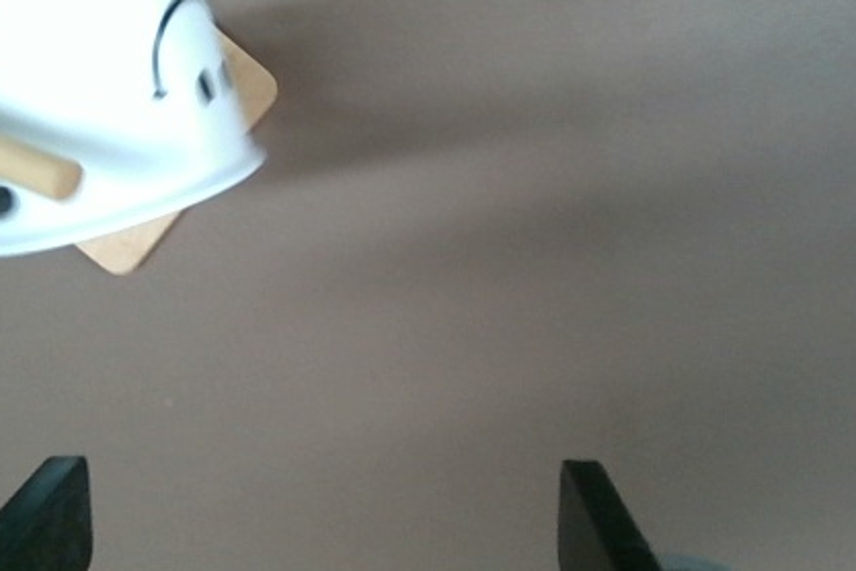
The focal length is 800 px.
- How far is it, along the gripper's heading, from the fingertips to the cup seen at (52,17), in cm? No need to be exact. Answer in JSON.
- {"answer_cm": 5}
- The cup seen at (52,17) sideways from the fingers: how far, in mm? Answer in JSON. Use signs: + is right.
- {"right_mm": -75}
